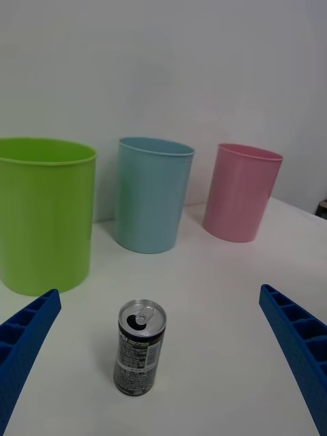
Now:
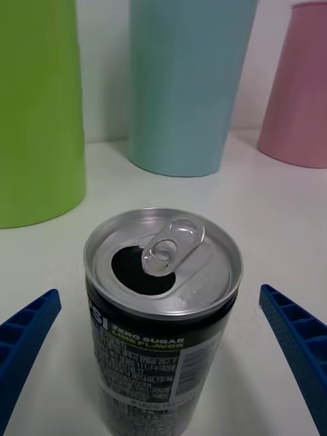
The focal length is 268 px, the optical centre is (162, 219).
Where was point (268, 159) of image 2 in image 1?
[208, 235]
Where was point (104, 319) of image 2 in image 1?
[126, 338]
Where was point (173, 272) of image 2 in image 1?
[145, 323]
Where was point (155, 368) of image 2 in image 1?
[140, 353]
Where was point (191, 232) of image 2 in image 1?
[151, 308]
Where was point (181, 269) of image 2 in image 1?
[148, 322]
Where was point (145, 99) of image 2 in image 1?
[127, 208]
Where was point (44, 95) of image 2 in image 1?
[78, 227]
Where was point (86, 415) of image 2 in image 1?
[109, 385]
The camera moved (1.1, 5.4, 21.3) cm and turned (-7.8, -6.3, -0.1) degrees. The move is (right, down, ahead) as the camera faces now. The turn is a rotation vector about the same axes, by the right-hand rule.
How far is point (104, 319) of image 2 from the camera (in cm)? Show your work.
Match in image 1: (126, 338)
Lens distortion: small
Without the rotation = (126, 338) rotated by (7.8, 6.3, 0.1) degrees = (157, 296)
Disparity in x = 157 - 104 = 53 px
Pixels from centre = 157 - 162 = -5 px
Depth = (focal length * move right - pixels from centre * move ahead) / disparity = (268 * 1.1 - (-5) * 21.3) / 53 = (294.8 - (-106.5)) / 53 = 401.3 / 53 = 7.6 cm
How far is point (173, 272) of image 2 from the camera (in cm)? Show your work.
Match in image 1: (145, 323)
Lens distortion: small
Without the rotation = (145, 323) rotated by (7.8, 6.3, 0.1) degrees = (174, 283)
Disparity in y = 283 - 272 = 11 px
Pixels from centre = 283 - 219 = 64 px
Depth = (focal length * move down - pixels from centre * move ahead) / disparity = (268 * 5.4 - 64 * 21.3) / 11 = (1447.2 - 1363.2) / 11 = 84 / 11 = 7.6 cm
